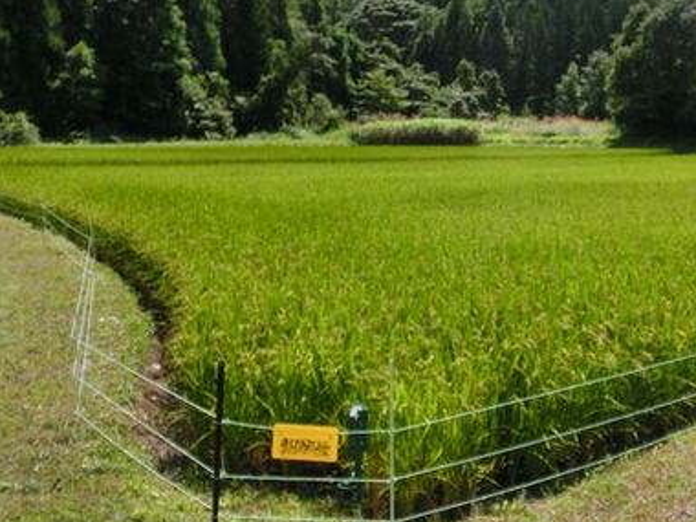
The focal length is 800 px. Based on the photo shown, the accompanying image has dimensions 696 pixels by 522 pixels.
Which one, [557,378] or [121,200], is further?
[121,200]

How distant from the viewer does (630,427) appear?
532 centimetres

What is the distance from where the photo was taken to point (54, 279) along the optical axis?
10.1 m

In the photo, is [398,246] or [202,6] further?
[202,6]

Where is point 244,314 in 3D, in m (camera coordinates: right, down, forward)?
(-0.80, 0.41, 6.47)

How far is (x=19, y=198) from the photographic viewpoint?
50.8 ft

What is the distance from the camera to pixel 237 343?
578 centimetres

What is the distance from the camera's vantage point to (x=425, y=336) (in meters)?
5.96

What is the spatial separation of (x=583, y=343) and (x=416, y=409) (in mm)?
1777

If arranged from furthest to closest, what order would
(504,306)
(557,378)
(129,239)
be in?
(129,239)
(504,306)
(557,378)

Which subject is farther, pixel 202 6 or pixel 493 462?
pixel 202 6

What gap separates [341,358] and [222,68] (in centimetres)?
5319

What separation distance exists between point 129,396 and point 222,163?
19926 millimetres

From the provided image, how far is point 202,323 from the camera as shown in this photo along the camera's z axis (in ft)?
21.1

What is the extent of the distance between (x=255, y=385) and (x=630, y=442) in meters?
2.54

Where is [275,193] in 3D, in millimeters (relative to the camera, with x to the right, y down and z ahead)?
(-1368, -1312, 15527)

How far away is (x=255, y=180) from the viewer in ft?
62.1

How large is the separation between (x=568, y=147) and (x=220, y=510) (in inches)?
1589

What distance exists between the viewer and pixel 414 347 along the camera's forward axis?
5.61 meters

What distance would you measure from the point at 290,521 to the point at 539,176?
60.2ft

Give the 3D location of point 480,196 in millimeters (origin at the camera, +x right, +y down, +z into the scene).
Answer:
(2670, -1288, 15861)

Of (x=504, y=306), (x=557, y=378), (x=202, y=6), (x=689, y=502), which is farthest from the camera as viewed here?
(x=202, y=6)

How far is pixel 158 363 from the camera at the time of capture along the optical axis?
717 cm
